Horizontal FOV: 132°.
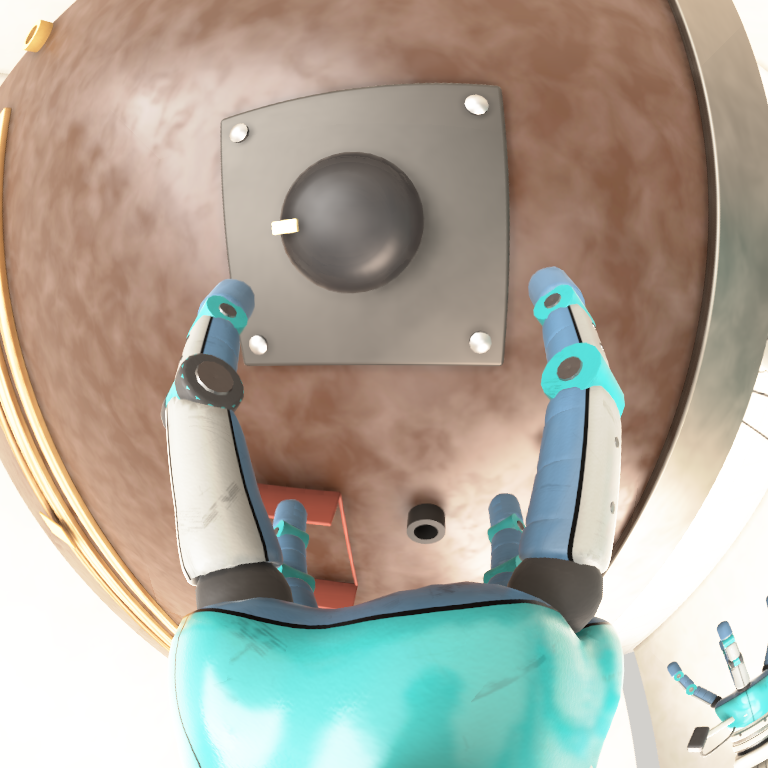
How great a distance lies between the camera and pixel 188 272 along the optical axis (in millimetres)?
241

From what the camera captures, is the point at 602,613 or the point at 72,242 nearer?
the point at 72,242

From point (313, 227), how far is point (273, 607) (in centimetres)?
18.5

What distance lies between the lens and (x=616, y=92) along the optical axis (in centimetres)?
13.7

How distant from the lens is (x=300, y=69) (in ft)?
0.536

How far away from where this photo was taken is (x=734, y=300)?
171 millimetres

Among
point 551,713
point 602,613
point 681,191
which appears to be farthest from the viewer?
point 602,613

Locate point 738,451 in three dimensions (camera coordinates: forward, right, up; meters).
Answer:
(1.112, 2.071, -0.394)

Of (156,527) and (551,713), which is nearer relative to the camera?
(551,713)

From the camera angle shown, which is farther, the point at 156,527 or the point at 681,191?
the point at 156,527

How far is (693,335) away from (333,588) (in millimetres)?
501

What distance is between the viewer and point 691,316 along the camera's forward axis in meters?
0.200

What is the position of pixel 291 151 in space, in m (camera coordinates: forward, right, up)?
(0.188, -0.065, 0.163)

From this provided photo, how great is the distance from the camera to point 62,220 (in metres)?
0.224

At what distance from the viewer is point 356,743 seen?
1.7 centimetres

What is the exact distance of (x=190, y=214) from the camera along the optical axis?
219mm

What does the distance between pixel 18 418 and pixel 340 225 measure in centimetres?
76.0

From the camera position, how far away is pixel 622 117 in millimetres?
146

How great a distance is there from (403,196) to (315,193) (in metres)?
0.050

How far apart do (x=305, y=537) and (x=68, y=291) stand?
411 mm

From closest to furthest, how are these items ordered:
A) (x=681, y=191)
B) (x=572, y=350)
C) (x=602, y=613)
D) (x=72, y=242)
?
1. (x=572, y=350)
2. (x=681, y=191)
3. (x=72, y=242)
4. (x=602, y=613)

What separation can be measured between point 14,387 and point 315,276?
0.714 metres

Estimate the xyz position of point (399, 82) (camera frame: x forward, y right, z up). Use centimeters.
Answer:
(16.5, 1.1, 21.1)
